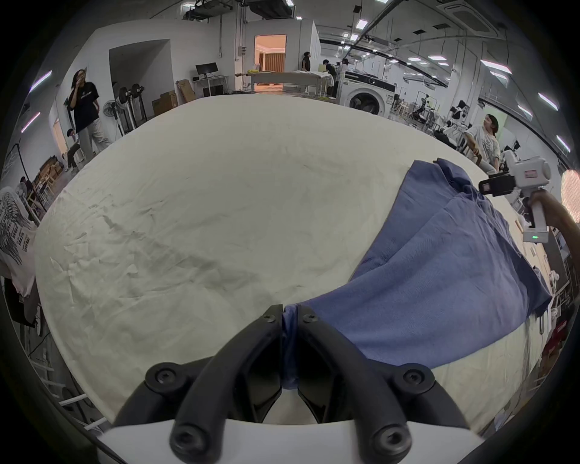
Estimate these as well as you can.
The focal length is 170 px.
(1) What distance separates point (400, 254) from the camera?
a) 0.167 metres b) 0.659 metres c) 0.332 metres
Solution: a)
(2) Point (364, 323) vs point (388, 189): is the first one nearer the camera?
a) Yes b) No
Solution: a)
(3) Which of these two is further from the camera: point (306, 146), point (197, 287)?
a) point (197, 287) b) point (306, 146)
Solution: b)
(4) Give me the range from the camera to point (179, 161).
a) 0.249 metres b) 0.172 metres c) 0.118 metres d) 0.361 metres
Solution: a)
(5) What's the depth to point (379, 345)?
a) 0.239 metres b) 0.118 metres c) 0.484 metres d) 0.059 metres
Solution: b)
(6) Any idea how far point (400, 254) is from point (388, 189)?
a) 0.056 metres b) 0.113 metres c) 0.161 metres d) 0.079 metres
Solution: b)
